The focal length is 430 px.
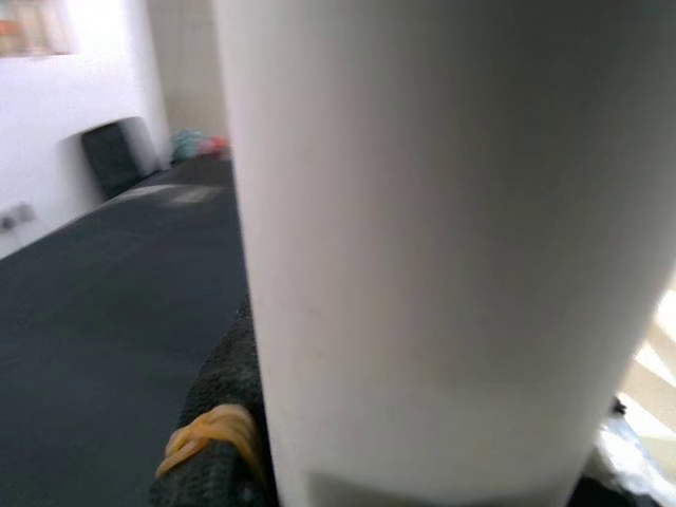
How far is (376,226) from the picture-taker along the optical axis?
0.162ft

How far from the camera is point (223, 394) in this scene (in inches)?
2.63

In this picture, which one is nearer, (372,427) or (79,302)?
(372,427)

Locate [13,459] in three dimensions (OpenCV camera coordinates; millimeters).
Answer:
(-222, 144, 289)

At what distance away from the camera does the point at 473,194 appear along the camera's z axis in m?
0.05

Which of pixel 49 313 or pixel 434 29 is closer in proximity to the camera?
pixel 434 29

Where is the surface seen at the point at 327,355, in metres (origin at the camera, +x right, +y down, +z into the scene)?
(-0.002, 0.015, 0.057)

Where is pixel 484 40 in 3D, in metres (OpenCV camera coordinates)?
(0.013, -0.019, 0.039)

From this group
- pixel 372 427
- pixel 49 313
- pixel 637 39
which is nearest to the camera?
pixel 637 39

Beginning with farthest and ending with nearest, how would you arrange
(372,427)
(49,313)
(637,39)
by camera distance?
(49,313), (372,427), (637,39)

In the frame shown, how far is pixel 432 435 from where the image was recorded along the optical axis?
2.35 inches

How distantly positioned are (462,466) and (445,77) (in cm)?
5.3

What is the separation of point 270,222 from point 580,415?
0.05m

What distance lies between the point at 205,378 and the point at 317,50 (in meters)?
0.05

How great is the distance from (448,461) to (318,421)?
19 mm

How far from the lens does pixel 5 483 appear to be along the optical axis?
0.28 meters

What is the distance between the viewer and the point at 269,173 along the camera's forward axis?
5.2 cm

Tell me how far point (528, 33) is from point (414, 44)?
0.01 m

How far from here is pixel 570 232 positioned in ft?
0.15

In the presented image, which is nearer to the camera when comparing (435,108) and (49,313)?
(435,108)

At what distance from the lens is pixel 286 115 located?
0.05 m

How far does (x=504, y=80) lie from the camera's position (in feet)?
0.13
